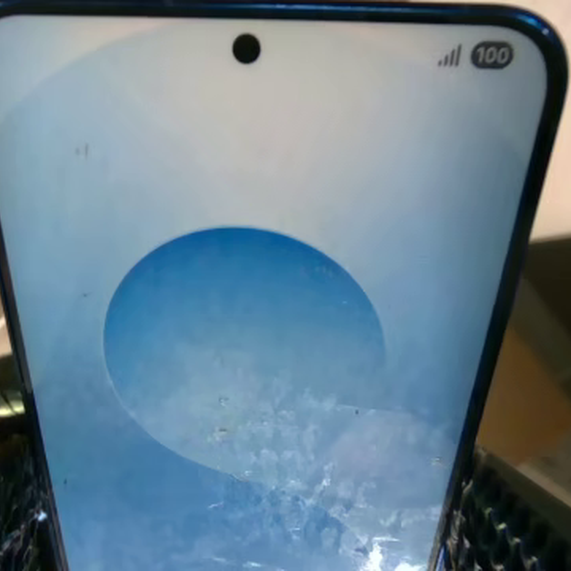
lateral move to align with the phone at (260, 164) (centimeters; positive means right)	0.2
